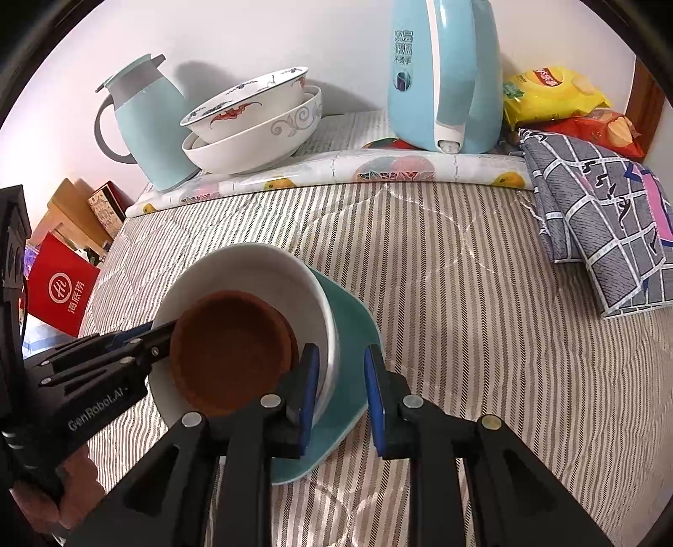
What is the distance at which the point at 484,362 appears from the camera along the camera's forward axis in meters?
0.159

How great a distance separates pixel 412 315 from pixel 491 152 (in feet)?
0.738

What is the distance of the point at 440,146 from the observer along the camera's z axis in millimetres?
229

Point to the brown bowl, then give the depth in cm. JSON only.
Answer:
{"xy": [227, 358], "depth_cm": 13.1}

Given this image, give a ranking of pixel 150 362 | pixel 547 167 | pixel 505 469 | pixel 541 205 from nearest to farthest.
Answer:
pixel 505 469
pixel 150 362
pixel 547 167
pixel 541 205

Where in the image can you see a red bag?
(59, 286)

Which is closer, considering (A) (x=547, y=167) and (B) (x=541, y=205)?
(A) (x=547, y=167)

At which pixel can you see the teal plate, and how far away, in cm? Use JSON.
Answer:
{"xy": [353, 320], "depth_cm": 15.1}

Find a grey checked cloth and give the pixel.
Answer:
(602, 236)

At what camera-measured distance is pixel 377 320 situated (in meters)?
0.191

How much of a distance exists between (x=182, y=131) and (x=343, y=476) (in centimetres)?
47.0

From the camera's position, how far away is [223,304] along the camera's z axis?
0.137 metres

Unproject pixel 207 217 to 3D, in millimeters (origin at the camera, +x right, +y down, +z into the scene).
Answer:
(-171, -88, 289)

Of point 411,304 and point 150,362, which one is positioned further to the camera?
point 411,304

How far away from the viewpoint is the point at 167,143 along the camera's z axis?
0.284 m

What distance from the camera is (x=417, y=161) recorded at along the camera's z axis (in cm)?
22.4

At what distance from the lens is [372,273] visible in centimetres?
20.9

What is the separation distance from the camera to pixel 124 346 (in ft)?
0.326

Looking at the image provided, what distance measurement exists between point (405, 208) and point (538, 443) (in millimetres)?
234

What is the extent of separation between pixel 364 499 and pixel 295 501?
0.162 feet

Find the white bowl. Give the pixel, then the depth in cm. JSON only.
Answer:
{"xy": [253, 269], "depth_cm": 15.5}

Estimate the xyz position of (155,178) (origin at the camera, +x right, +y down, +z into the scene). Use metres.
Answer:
(-0.317, -0.183, 0.326)
